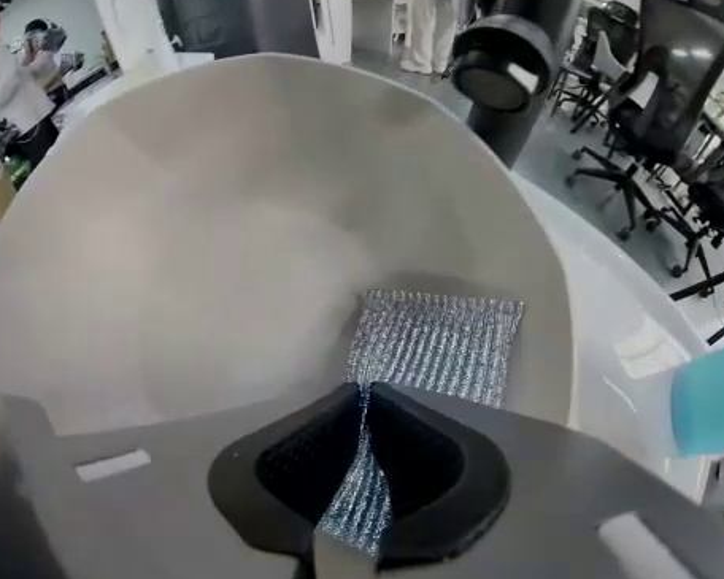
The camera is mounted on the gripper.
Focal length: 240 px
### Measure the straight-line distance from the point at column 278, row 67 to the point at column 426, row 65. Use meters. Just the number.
2.391

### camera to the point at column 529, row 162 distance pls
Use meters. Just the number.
0.992

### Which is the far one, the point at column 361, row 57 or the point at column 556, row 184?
point at column 361, row 57

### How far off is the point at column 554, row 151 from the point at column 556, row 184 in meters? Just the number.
0.402

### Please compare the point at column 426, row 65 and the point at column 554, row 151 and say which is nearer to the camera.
point at column 554, row 151

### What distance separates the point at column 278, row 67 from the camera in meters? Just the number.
0.115

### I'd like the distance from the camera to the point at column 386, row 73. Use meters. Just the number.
1.484

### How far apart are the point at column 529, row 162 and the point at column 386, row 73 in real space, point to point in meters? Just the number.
1.390

